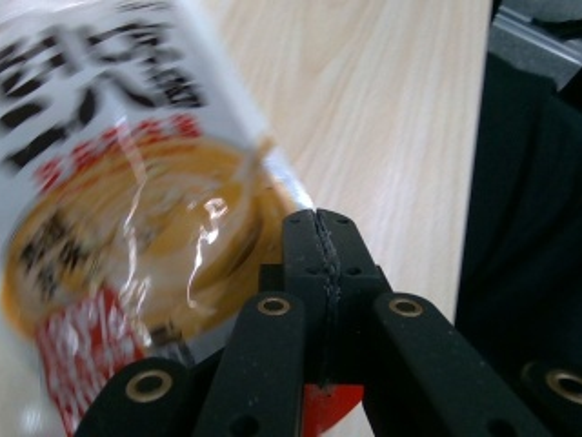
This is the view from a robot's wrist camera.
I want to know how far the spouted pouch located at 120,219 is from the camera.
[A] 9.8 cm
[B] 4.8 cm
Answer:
A
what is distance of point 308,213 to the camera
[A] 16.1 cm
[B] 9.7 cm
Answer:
B
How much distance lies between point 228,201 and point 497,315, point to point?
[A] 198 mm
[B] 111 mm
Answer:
A
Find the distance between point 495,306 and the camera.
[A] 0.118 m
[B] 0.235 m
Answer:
B
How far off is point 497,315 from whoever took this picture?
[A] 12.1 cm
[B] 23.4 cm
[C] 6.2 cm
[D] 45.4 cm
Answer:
B
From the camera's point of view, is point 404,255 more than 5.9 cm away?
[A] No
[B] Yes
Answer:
B
